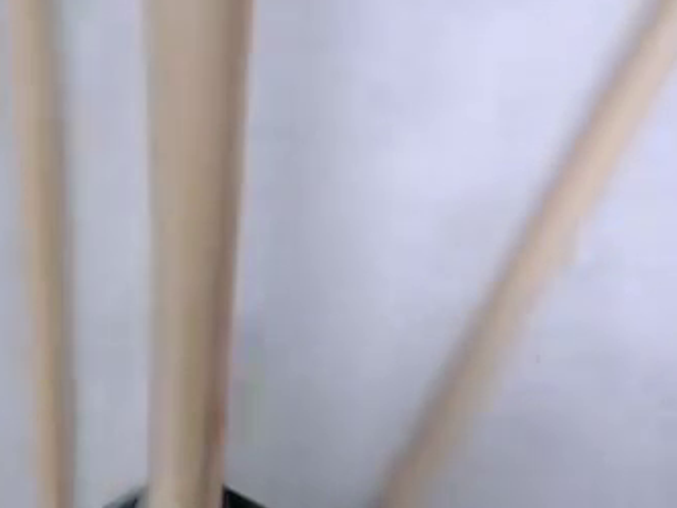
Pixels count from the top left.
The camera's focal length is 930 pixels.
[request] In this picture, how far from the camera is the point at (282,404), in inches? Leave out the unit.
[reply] 6.1
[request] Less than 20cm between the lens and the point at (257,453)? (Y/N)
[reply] Y.
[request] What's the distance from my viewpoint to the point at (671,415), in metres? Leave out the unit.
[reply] 0.171
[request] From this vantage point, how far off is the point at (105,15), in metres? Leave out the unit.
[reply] 0.119
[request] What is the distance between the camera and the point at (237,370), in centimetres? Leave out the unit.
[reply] 15.0
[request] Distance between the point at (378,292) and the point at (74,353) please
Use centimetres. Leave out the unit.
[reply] 4.9
